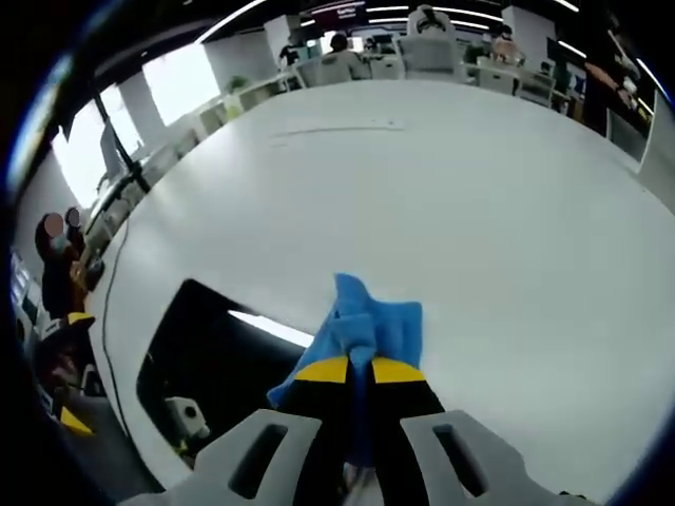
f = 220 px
Prompt: Determine whether the surface at (413, 106) is positioned farther from the camera than the surface at (481, 300). Answer yes or no.
Response: Yes

Prompt: camera to the surface at (486, 132) longer than camera to the surface at (355, 289)? Answer yes or no.
Response: Yes

Prompt: Any idea how far the surface at (413, 106) is from the surface at (355, 289)? Report lengths in centimeters.
Response: 46.8 centimetres

Prompt: Which is nearer to the camera, would you say: the surface at (212, 195) or the surface at (371, 300)?
Response: The surface at (371, 300)

